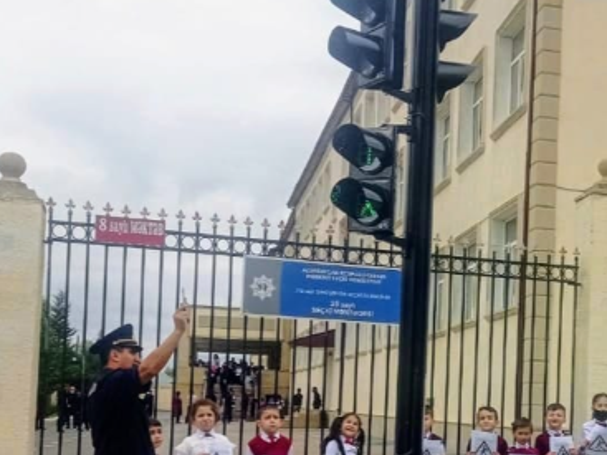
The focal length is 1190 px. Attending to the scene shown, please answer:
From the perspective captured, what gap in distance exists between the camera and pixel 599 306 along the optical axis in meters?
11.4

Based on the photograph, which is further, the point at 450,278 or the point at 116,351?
the point at 450,278

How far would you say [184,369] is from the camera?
1620 inches

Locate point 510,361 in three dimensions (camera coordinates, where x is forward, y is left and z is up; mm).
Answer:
(18645, -3287, -2133)

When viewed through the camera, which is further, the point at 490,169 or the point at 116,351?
the point at 490,169

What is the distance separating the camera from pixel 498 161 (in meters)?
20.4

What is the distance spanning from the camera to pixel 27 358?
9983mm

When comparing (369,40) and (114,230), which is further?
(114,230)

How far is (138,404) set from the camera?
703 centimetres

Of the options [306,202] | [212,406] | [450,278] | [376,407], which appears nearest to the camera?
[212,406]

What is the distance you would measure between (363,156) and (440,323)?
54.7ft

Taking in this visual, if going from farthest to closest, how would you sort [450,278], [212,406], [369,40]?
[450,278]
[212,406]
[369,40]

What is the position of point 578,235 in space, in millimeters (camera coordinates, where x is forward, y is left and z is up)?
(11964, -2808, -82)

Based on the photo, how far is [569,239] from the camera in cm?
1749

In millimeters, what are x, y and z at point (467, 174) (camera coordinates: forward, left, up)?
(22928, -3182, 1034)

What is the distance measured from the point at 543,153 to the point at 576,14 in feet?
7.28

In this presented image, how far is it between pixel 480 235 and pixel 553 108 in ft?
14.1

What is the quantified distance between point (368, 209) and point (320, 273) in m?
3.97

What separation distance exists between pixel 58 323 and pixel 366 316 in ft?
12.9

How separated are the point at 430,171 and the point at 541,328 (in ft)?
35.6

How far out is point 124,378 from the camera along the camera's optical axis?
7017 mm

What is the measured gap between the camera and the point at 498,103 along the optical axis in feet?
68.3

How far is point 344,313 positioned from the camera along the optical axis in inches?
408
